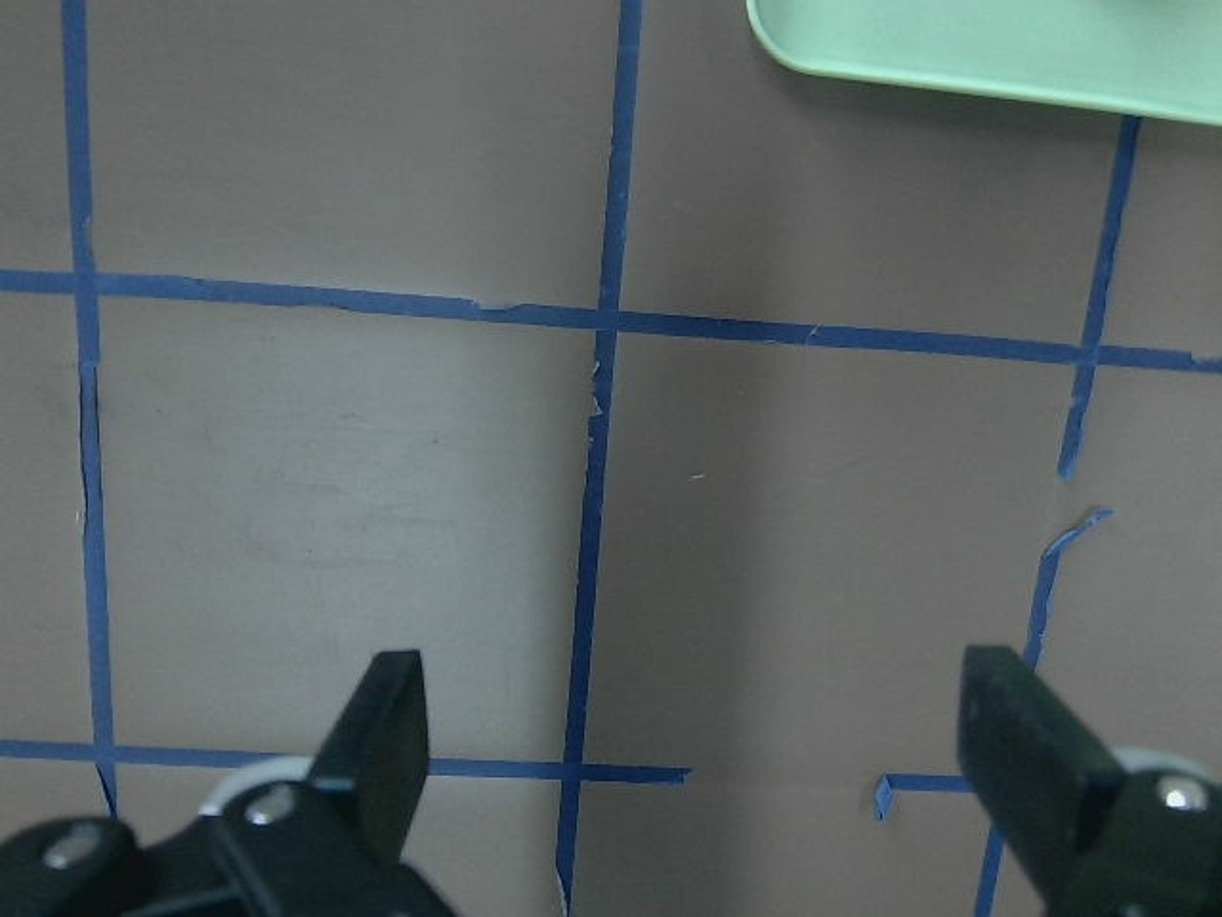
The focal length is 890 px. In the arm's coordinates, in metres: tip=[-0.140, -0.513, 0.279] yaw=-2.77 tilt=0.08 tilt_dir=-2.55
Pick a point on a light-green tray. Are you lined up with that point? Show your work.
Light-green tray: pixel (1114, 56)
Where the gripper would land: (616, 428)
Error right in the image ≈ 0.234 m
Error up in the image ≈ 0.168 m
Image right, in the arm's axes = (cos(yaw), sin(yaw)) = (cos(-2.77), sin(-2.77)) = (-0.932, -0.363)
Image up, in the arm's axes = (-sin(yaw), cos(yaw)) = (0.363, -0.932)
Move = error right * image right + error up * image up = 0.234 * (-0.932, -0.363) + 0.168 * (0.363, -0.932) = (-0.157, -0.242) m
Goal = tip + move = (-0.140, -0.513) + (-0.157, -0.242) = (-0.297, -0.755) m
Length of the move = sqrt((-0.157)^2 + (-0.242)^2) = 0.288 m
Lined up (within 0.02 m)? 0.288 >= 0.02, so no
